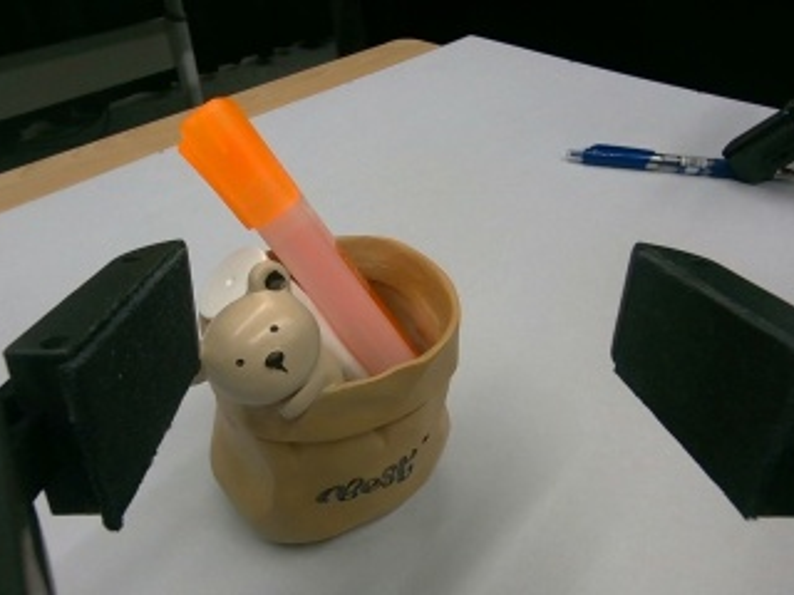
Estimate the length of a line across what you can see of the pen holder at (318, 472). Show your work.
True span ≈ 10.1 cm
Edges: (256, 527), (445, 276)
Span in pixels = √((445 - 256)² + (527 - 276)²) = 314 px
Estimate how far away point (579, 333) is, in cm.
26.2
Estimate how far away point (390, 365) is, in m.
0.173
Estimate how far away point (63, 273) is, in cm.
29.6
